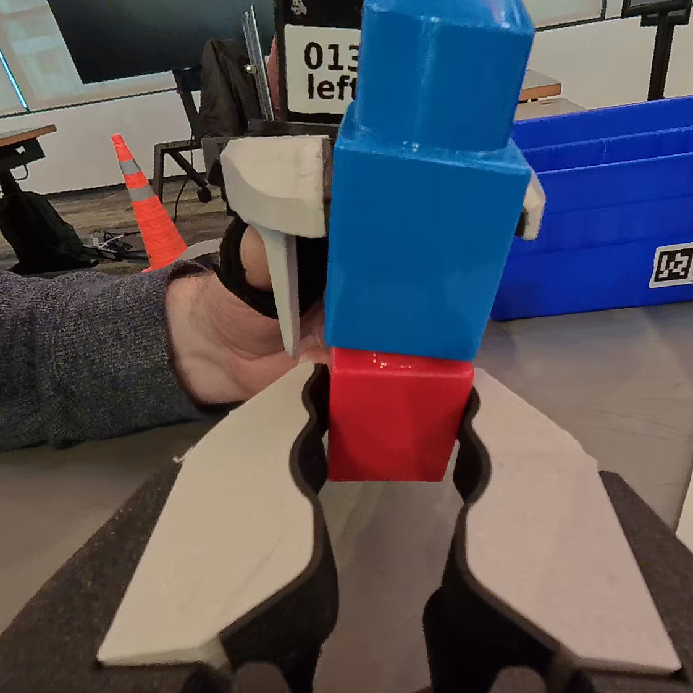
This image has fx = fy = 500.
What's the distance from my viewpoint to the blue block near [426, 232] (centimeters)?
9.0 cm
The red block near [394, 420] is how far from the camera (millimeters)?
114 mm
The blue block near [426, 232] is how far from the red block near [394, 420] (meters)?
0.044 m
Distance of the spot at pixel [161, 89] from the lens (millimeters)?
4777 mm
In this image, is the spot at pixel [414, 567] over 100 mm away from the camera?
yes
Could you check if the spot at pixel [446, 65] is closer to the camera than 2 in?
no
